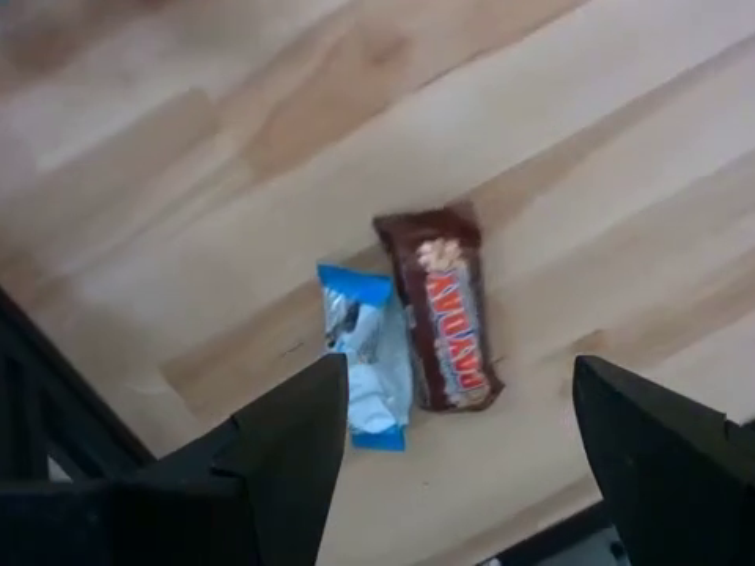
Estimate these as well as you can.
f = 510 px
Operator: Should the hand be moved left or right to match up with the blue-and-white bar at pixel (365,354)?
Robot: left
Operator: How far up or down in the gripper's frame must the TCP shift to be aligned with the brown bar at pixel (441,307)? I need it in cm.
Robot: down: 2.5 cm
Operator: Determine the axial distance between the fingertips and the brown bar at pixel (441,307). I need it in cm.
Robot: around 10.0 cm
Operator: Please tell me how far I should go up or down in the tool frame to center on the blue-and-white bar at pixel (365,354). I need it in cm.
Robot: down: 4.5 cm
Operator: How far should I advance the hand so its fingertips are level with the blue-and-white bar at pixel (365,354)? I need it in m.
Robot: around 0.096 m
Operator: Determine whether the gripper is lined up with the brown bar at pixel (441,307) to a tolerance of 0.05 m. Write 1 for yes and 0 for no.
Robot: 1
